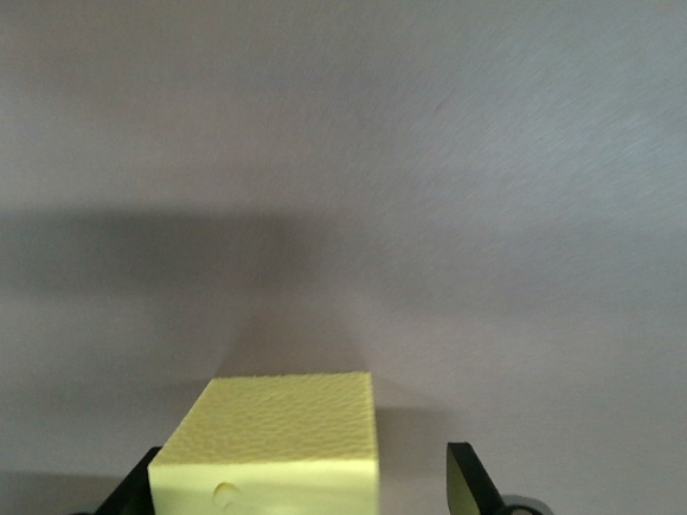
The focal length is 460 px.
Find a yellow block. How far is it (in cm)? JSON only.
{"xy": [264, 478], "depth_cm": 11.4}
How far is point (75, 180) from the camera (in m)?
0.162
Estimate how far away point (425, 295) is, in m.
0.167
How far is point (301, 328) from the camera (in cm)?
16.9
